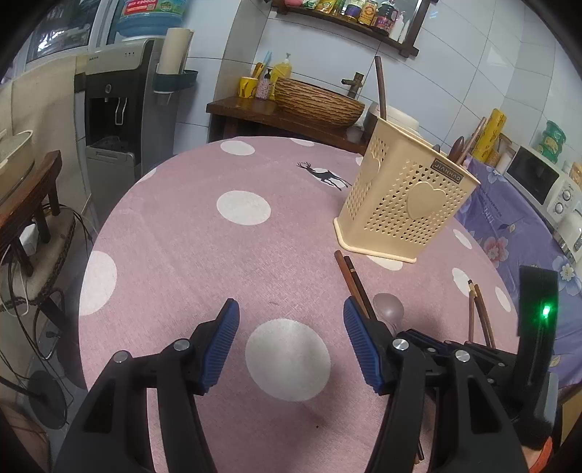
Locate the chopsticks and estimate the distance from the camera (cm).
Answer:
[353,280], 22.8 cm

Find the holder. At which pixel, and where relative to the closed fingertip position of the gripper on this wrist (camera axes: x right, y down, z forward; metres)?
[403, 203], offset (0.123, -0.079, 0.090)

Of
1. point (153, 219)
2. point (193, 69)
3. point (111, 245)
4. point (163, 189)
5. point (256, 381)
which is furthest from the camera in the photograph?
point (193, 69)

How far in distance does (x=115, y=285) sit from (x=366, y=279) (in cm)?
25.9

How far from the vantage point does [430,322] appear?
22.1 centimetres

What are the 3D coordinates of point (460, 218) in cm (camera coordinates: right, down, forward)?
(80.2, -12.1, 83.3)

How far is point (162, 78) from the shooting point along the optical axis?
46.2cm

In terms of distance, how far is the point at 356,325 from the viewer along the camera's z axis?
94 mm

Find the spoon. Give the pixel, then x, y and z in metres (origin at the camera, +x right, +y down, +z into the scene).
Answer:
[388,309], at (0.106, 0.071, 0.221)

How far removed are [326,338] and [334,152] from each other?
487 millimetres

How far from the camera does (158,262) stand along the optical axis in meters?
0.180

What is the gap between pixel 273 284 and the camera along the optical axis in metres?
0.204

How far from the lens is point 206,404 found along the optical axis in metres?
0.114

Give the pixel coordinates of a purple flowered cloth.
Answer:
(516,233)

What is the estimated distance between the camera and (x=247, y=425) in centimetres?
11.1

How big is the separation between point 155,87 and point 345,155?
25.33 inches

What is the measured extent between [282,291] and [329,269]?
0.205 ft

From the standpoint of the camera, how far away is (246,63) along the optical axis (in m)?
0.798

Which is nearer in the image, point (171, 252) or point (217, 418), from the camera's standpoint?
point (217, 418)

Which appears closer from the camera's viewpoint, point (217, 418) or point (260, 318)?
point (217, 418)

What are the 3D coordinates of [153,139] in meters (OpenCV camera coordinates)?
(-0.524, -0.397, 0.659)

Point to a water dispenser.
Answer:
(116, 120)

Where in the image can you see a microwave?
(542,182)
